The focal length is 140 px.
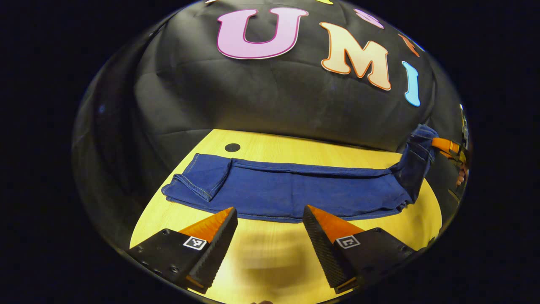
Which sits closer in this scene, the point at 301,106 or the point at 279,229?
the point at 279,229

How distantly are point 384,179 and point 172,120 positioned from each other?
35.08 inches

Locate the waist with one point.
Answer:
(417, 156)

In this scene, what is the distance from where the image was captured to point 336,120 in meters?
0.459

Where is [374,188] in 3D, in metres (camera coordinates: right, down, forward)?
(0.313, 0.115, 0.304)

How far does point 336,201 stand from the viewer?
0.277 m

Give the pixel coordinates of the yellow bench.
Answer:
[270,261]

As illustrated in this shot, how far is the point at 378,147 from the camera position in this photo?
0.518 m

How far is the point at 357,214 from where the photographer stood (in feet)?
0.794

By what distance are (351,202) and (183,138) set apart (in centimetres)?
70.2

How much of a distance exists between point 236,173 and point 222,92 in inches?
13.30

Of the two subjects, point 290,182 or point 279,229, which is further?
point 290,182

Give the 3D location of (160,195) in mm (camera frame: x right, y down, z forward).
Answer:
(-280, 119, 245)

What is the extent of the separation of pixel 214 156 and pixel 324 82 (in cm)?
44.8

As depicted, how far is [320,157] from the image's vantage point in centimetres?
45.1

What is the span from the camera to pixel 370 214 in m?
0.237

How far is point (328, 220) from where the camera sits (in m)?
0.102

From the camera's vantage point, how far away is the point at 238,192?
295mm

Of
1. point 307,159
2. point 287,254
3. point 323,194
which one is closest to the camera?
point 287,254
